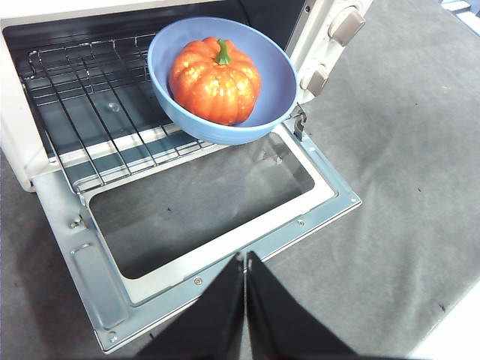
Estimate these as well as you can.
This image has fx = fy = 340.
Input: between the orange pumpkin located at (x=215, y=80) and the blue bowl located at (x=279, y=82) which is further from camera
Output: The blue bowl.
Input: Ignore everything else; how wide is the blue bowl located at (x=279, y=82)?
Output: ~139 mm.
